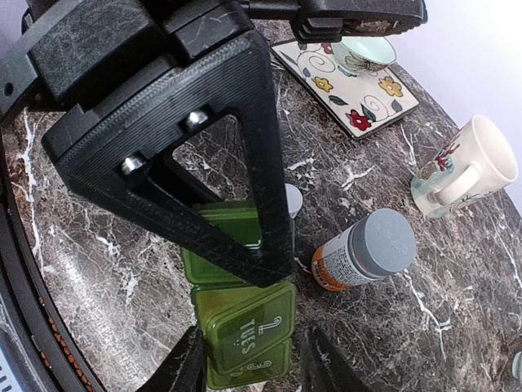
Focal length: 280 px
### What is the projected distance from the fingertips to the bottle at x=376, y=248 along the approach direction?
9.0 centimetres.

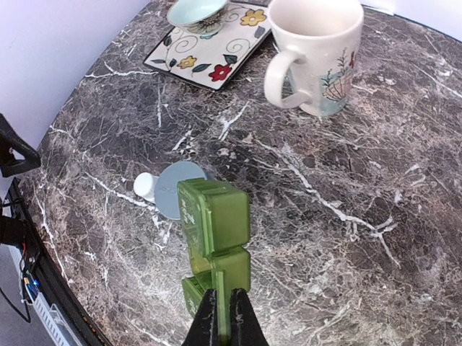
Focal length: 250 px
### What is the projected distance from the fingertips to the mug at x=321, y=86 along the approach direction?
18.8 centimetres.

